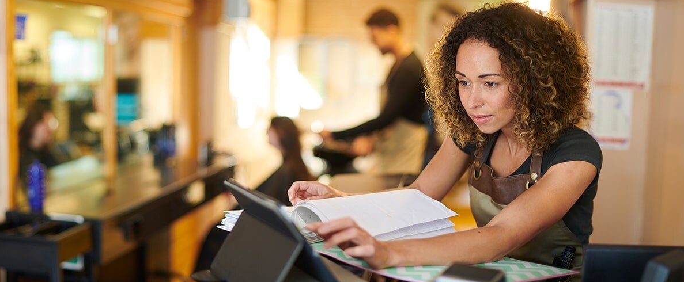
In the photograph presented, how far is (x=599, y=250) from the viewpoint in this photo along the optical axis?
3.48ft

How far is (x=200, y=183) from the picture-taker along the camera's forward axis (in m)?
3.85

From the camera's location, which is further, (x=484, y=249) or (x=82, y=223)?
(x=82, y=223)

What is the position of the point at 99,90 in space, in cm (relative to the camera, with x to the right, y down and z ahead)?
(-125, -26, 343)

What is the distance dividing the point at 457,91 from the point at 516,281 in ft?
2.08

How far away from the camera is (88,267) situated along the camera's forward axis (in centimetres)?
276

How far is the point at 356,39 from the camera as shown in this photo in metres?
8.06

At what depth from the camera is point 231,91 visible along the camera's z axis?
5317 mm

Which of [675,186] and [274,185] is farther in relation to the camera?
[274,185]

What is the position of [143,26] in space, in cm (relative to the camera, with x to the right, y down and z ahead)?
(-116, -67, 387)

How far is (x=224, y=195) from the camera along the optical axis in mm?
4779

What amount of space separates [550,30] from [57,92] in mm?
2399

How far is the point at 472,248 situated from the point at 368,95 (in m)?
7.01

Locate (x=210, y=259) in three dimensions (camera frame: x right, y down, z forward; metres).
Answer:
(-0.64, 0.58, 3.25)

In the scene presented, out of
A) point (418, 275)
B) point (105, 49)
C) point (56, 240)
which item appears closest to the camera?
point (418, 275)

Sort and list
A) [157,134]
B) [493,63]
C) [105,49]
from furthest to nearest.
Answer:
[157,134] → [105,49] → [493,63]

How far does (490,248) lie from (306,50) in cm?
677

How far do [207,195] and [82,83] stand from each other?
98cm

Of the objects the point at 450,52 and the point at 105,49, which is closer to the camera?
the point at 450,52

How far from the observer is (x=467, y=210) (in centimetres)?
631

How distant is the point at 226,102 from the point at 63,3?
7.36ft

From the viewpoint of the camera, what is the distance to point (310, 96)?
7996 millimetres

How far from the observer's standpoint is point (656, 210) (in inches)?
112
